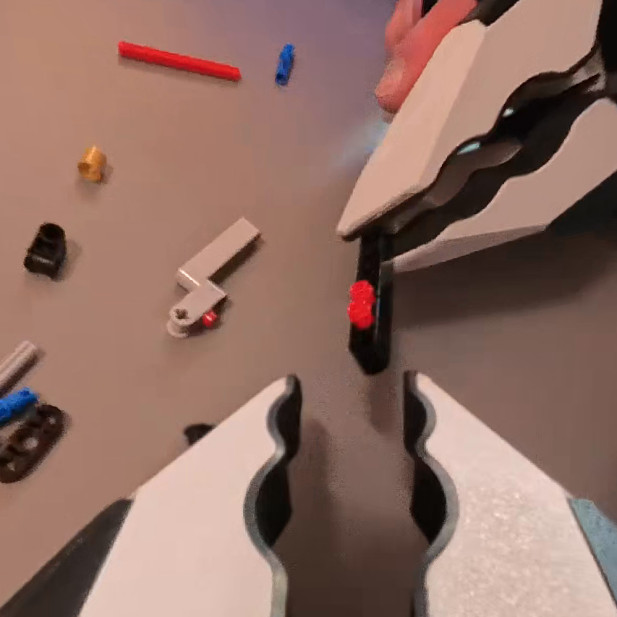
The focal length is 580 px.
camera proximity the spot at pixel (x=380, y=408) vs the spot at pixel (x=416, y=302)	The spot at pixel (x=380, y=408).
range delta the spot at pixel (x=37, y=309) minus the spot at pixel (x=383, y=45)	-16.6cm.
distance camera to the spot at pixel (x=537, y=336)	25.5cm.
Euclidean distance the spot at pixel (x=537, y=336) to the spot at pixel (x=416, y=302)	6.1cm.
